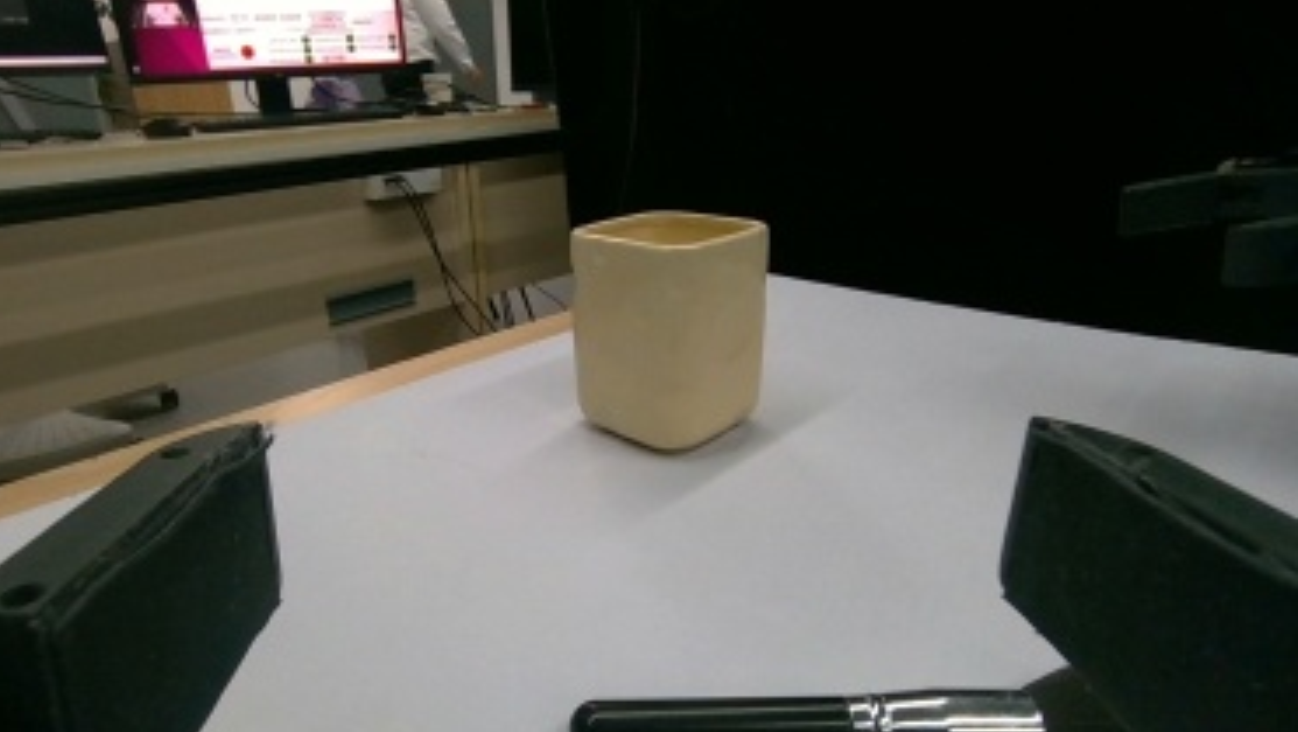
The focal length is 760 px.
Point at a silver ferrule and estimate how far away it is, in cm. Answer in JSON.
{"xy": [967, 726], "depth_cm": 21.2}
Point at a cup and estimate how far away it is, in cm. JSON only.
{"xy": [666, 264], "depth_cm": 35.5}
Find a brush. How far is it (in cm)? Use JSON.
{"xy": [1044, 726], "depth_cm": 21.2}
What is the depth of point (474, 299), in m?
1.786
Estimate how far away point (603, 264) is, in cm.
37.8
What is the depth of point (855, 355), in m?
0.522
